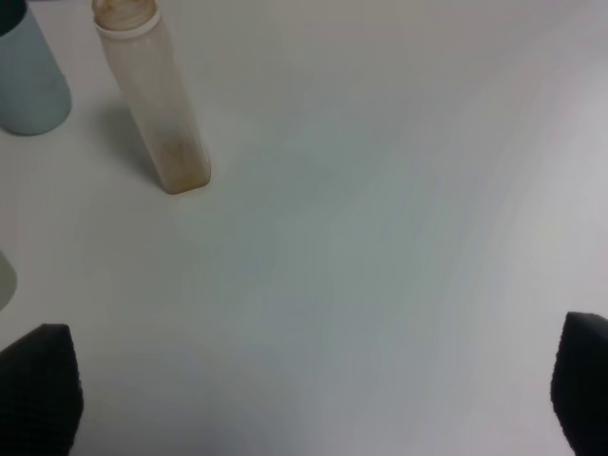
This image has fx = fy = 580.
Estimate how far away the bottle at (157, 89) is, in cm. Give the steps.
Real size ≈ 3.6 cm
Edges: (127, 100), (181, 82)
Apparent size = √((181 - 127)² + (100 - 82)²) = 57 px
Depth = focal length × real size / apparent size = 580 × 3.6 / 57 = 36.6 cm
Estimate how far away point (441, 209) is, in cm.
41.2
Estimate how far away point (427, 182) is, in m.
0.427
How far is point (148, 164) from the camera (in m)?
0.456
